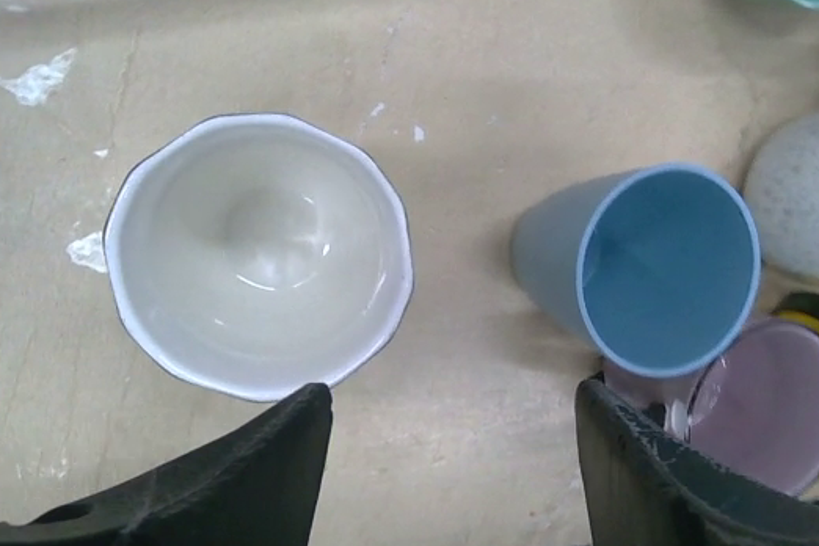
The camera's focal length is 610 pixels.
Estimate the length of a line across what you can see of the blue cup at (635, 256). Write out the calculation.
Actual size ≈ 7.6 cm
Endpoints: (617, 175), (664, 377)
Size in pixels = sqrt((664 - 617)^2 + (377 - 175)^2) = 207 px
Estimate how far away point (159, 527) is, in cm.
6.9
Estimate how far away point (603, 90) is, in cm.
31.7
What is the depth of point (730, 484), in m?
0.084
